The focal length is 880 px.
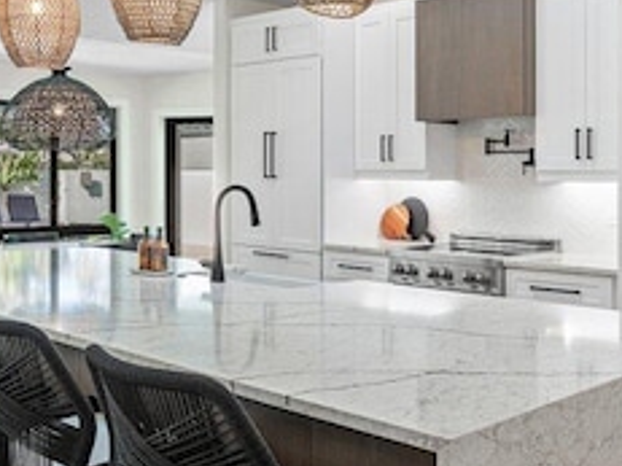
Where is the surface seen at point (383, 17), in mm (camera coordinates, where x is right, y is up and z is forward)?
(439, 1313, 5265)

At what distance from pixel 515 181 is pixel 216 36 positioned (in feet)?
7.73

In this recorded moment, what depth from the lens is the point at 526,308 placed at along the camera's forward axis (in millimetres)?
2587

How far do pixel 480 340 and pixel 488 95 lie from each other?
286 centimetres

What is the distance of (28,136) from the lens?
12.0ft

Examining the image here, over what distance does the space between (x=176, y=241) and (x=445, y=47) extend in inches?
217

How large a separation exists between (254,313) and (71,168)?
746cm

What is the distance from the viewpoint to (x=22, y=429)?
6.42 ft

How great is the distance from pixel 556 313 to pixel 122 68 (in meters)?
7.53

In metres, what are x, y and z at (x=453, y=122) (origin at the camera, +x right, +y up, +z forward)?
(0.86, 0.67, 5.26)

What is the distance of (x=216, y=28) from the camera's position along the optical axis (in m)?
6.07

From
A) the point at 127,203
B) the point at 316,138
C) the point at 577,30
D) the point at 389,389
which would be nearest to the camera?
the point at 389,389

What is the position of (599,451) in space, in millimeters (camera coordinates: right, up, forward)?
(566, -426, 1746)

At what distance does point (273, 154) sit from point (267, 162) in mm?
67

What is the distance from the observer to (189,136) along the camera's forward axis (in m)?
9.78

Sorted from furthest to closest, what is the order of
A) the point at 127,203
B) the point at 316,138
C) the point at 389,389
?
the point at 127,203 → the point at 316,138 → the point at 389,389

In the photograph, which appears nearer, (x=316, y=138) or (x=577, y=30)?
(x=577, y=30)

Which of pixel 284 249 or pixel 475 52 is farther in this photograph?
pixel 284 249

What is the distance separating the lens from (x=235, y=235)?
6127 mm

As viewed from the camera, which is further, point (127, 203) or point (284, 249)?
point (127, 203)

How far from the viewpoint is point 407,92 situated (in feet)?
16.9

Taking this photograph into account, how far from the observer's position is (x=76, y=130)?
11.9 ft

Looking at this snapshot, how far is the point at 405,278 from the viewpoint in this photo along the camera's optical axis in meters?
4.92
